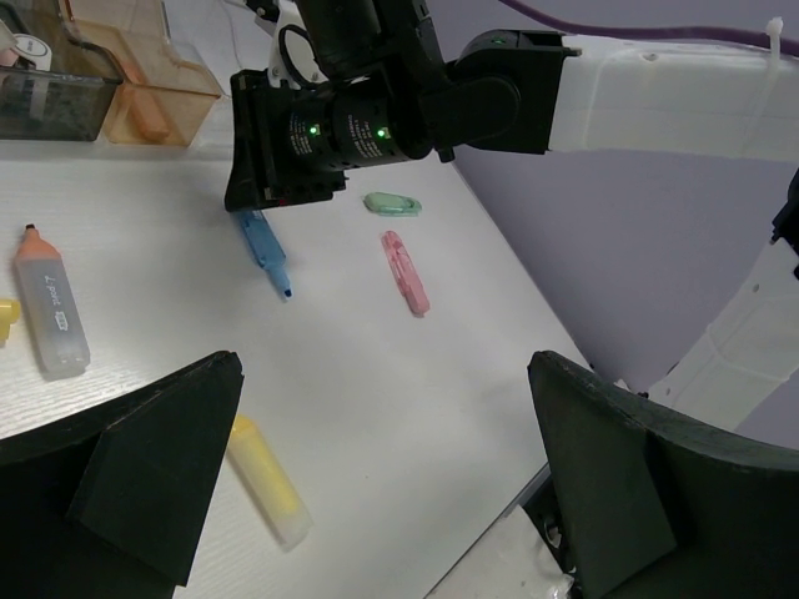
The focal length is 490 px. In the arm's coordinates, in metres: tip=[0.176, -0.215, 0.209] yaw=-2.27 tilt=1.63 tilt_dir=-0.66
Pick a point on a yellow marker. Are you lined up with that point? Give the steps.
Yellow marker: at (269, 484)
Spot straight below the gripper: (168, 538)
Offset right in the picture ≈ 0.050 m
Offset up in the picture ≈ 0.040 m
Picture right, in the arm's axes = (cos(yaw), sin(yaw)) = (cos(-2.27), sin(-2.27)) = (-0.644, -0.765)
Picture up, in the arm's axes = (-sin(yaw), cos(yaw)) = (0.765, -0.644)
Move = offset right · picture right + offset up · picture up = 0.050 · (-0.644, -0.765) + 0.040 · (0.765, -0.644) = (-0.002, -0.064) m
New position = tip + move = (0.176, -0.215) + (-0.002, -0.064) = (0.174, -0.279) m
Length of the move = √((-0.002)² + (-0.064)²) = 0.064 m
Lined up (within 0.02 m)? 0.064 ≥ 0.02, so no
